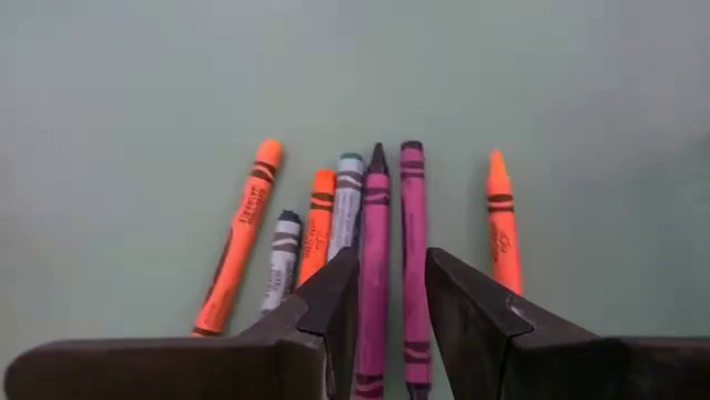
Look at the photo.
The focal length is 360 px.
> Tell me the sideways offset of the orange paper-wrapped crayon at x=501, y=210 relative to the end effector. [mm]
right: 35 millimeters
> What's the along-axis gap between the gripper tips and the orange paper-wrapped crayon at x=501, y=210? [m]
0.008 meters
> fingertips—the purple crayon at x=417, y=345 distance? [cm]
2.4 centimeters
